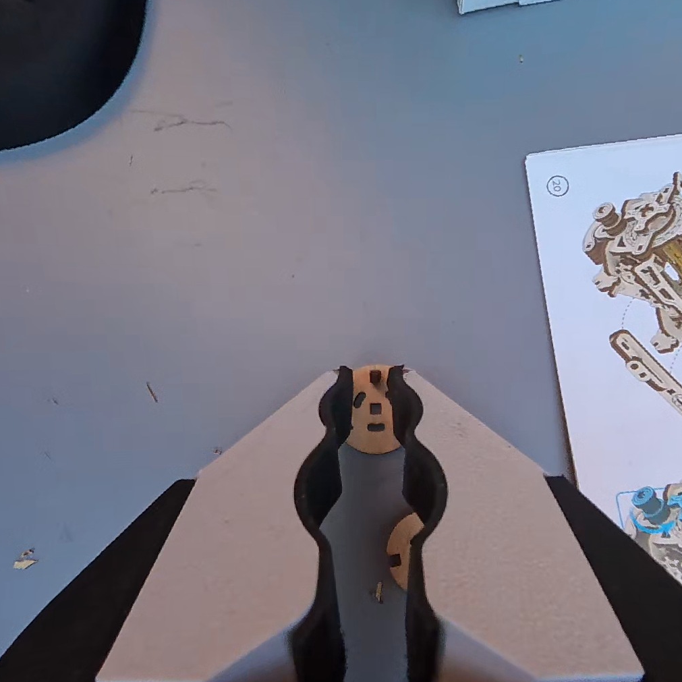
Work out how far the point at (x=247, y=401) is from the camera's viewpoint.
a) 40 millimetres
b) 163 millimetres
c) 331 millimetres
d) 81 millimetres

b

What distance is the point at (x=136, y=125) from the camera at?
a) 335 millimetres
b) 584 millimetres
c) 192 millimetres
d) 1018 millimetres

c

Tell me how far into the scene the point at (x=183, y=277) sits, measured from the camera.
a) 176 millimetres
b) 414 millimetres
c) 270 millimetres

a

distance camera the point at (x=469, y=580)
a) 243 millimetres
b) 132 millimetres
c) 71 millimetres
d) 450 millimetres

c

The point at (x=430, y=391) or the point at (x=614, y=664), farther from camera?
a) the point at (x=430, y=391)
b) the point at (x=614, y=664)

a

